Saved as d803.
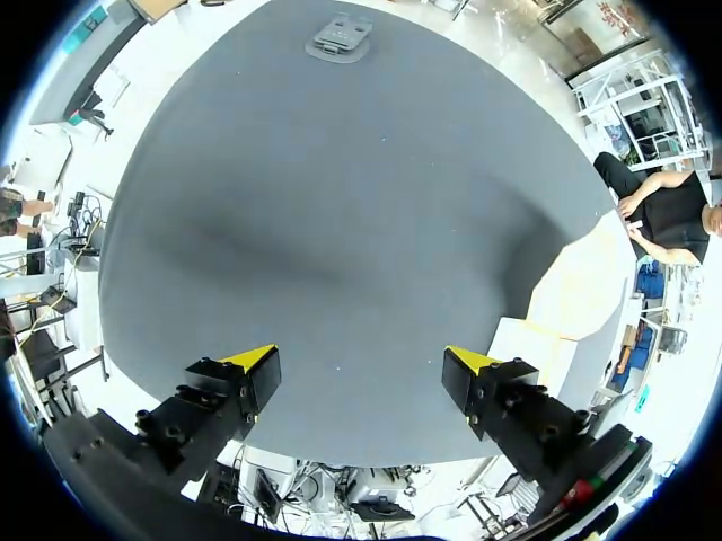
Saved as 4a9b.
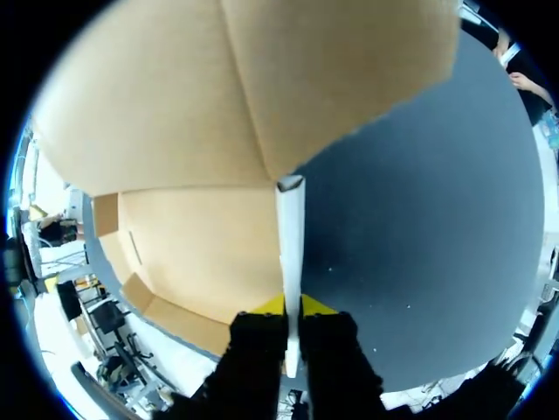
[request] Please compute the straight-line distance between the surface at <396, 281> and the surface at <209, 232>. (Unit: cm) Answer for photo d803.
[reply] About 20.1 centimeters.
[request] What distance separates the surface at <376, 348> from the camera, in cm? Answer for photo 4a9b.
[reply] The surface at <376, 348> sits about 14.4 centimeters away.
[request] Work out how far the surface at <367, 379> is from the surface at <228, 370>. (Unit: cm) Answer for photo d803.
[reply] 19.9 centimeters
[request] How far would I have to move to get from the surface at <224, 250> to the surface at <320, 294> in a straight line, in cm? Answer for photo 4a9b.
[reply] roughly 9.0 centimeters
